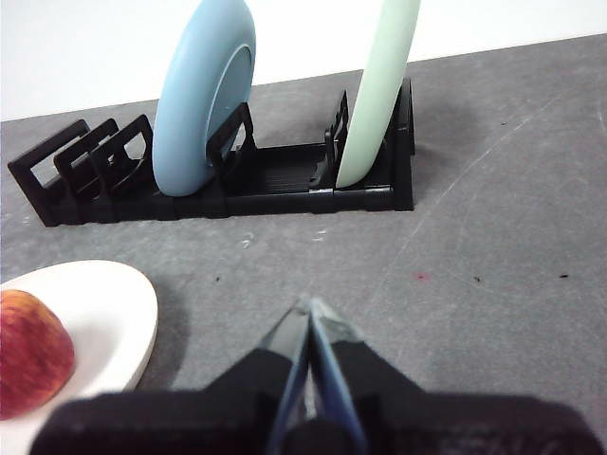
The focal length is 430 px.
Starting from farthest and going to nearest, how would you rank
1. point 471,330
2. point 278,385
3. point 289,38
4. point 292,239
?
point 289,38 → point 292,239 → point 471,330 → point 278,385

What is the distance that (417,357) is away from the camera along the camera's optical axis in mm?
252

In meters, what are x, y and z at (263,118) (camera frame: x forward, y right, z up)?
(0.635, -0.071, 0.161)

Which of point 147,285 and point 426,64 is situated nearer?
point 147,285

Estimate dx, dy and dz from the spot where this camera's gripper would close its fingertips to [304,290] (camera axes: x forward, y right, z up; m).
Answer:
(0.183, -0.004, -0.022)

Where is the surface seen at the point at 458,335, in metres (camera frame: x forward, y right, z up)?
(0.258, 0.089, -0.066)

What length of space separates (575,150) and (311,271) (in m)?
0.27

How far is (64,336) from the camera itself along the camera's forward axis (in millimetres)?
281

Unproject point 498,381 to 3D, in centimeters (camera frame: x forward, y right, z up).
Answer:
(23.0, 10.0, -8.3)

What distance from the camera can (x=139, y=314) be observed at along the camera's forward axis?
1.002ft

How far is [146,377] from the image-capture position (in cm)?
28.1

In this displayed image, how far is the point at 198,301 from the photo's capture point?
0.33 metres

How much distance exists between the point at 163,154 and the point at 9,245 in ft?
0.80

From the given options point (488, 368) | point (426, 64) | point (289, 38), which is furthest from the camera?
point (289, 38)

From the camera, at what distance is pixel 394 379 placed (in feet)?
0.28

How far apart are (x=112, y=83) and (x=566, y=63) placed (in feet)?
2.56

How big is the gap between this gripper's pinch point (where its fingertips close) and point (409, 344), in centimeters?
14.7

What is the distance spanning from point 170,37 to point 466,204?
25.25 inches

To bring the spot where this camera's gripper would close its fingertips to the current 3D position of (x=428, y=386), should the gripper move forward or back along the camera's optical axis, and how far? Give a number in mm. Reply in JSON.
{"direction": "forward", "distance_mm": 102}

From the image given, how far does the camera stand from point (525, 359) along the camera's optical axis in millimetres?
237

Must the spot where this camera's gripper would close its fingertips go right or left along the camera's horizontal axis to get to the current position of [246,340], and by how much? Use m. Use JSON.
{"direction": "left", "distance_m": 0.044}

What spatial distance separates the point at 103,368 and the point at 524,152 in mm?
403

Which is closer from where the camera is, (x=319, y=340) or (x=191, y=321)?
(x=319, y=340)

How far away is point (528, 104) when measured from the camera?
1.628 ft

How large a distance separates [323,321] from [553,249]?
251mm

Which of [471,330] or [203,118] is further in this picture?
[203,118]

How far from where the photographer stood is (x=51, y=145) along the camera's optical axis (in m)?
0.48
